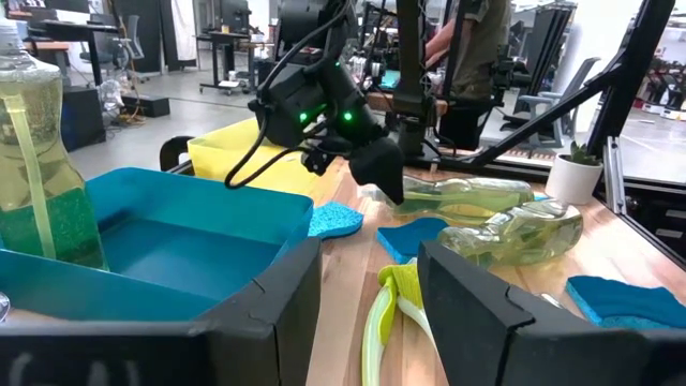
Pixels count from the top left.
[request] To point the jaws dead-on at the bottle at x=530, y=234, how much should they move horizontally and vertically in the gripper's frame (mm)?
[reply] The in-plane displacement from the gripper axis to the bottle at x=530, y=234 amounts to 208 millimeters to the right and 127 millimeters down.
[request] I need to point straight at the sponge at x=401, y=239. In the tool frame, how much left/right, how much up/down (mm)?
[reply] To line the gripper up with the sponge at x=401, y=239 in its own frame, it should move 59 millimeters to the right and 144 millimeters down.
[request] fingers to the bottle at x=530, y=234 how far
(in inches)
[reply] Something like 14.5 inches.
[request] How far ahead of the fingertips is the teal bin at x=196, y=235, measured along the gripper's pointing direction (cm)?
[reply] Roughly 28.5 centimeters ahead of the tips.
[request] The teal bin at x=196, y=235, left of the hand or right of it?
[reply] For the teal bin at x=196, y=235, it's left.
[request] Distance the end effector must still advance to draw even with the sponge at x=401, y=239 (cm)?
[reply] Estimated 29.4 centimeters.
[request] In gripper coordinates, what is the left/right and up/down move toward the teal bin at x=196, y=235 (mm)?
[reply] The sideways and vertical offset from the gripper's axis to the teal bin at x=196, y=235 is 193 millimeters to the left and 134 millimeters down.
